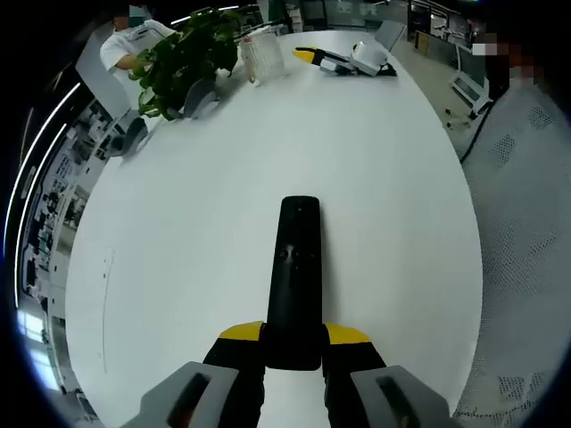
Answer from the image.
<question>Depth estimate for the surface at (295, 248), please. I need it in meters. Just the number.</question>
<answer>0.131</answer>
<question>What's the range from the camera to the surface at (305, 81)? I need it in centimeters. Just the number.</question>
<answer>31.4</answer>
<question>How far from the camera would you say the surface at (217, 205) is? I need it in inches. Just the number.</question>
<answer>8.6</answer>
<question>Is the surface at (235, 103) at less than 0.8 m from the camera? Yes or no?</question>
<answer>Yes</answer>
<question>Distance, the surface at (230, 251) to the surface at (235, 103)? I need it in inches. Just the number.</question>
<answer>12.8</answer>
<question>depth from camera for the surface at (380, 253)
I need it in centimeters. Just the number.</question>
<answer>16.2</answer>
